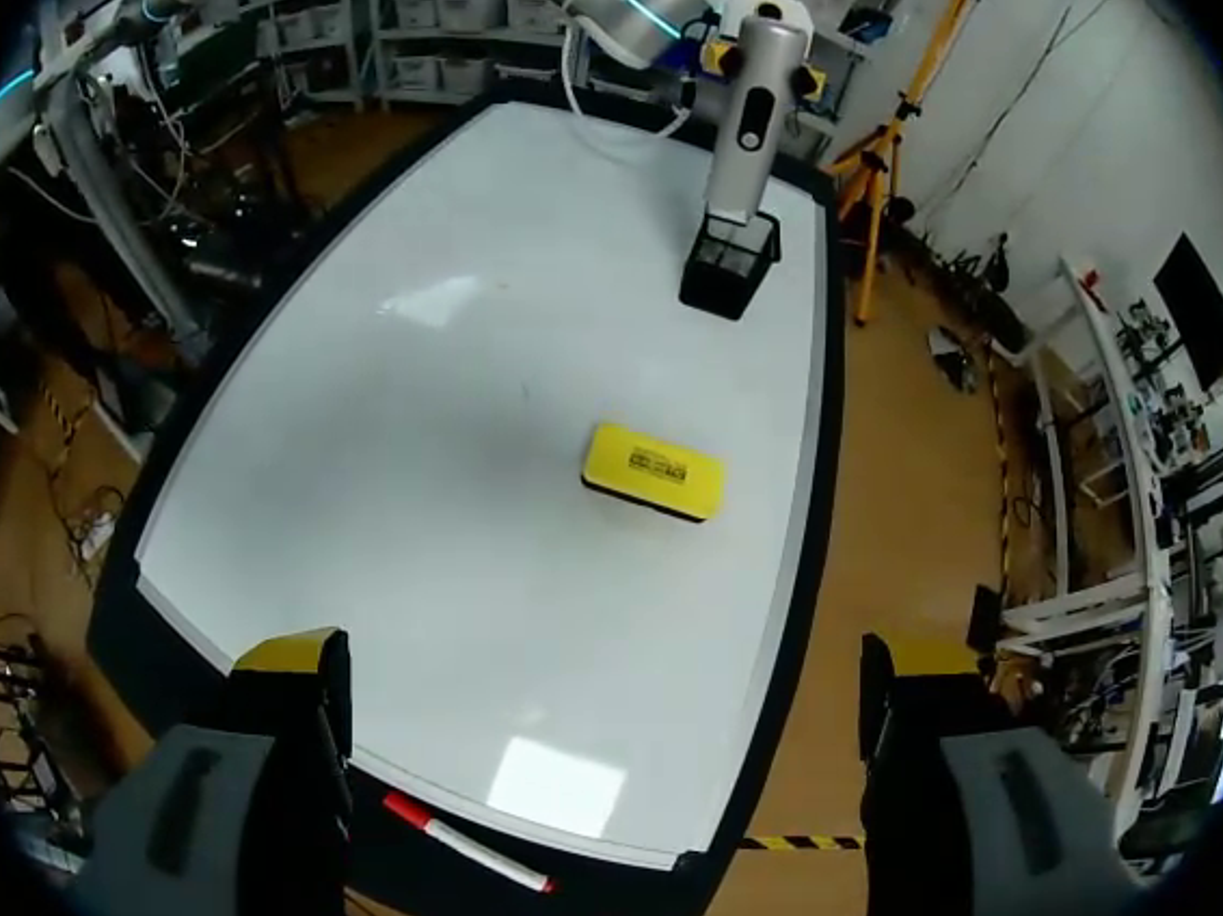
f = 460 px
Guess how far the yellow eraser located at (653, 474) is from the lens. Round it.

35 cm.

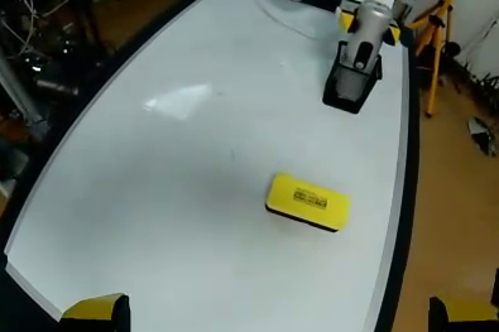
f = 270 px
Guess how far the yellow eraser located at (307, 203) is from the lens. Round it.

35 cm.

